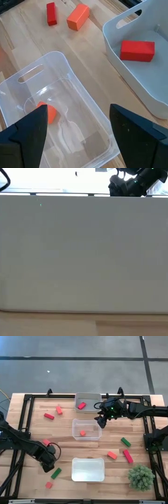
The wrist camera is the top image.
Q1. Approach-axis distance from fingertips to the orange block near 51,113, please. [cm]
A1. 15.6

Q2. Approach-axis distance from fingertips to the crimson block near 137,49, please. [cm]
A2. 20.1

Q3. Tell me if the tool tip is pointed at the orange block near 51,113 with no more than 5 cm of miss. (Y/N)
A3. N

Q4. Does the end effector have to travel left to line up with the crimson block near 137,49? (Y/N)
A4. N

